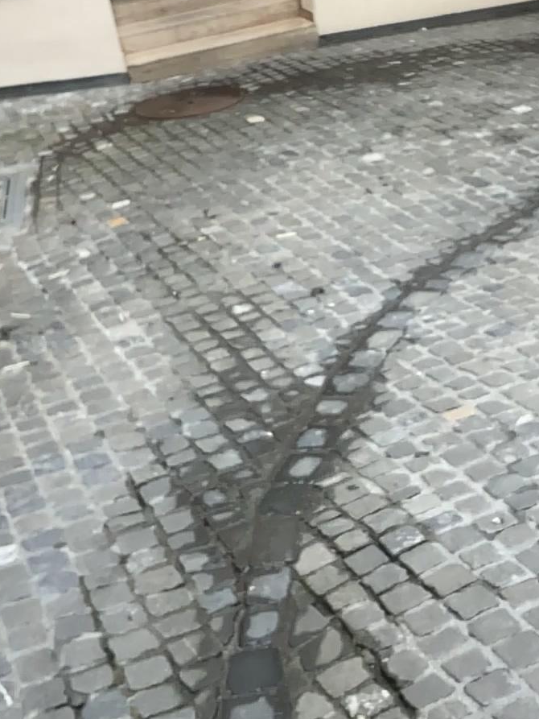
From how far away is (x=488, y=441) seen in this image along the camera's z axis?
3435mm

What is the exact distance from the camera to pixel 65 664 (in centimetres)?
287

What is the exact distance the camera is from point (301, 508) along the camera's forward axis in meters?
3.33

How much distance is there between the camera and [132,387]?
4.20 metres

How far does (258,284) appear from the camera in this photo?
16.1ft

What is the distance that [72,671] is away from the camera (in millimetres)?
2851

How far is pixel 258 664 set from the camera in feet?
9.06

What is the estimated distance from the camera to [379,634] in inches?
108
